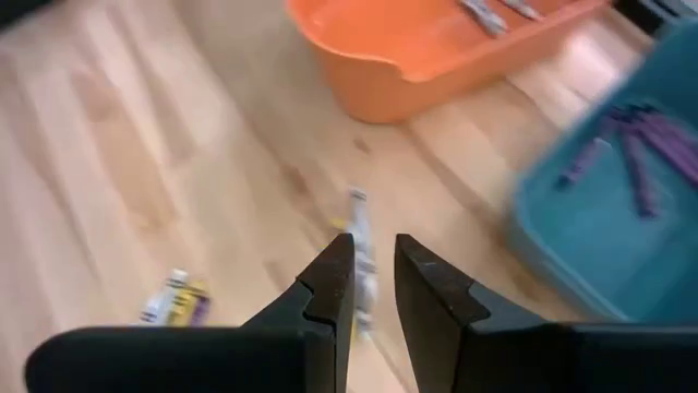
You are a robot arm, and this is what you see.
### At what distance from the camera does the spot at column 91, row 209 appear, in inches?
12.9

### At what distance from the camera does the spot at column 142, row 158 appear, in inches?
13.4

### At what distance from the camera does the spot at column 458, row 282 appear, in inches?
2.9

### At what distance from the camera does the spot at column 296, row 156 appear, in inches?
12.7

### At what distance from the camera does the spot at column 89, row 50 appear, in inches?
15.3

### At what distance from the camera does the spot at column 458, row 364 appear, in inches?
2.5

